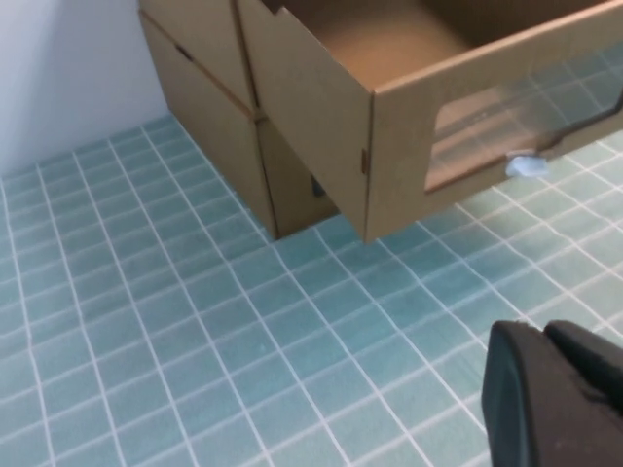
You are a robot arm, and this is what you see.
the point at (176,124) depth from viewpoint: 778 millimeters.
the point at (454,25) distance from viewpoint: 589 millimeters.
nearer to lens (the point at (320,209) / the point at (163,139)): The point at (320,209).
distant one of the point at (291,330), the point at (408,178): The point at (291,330).
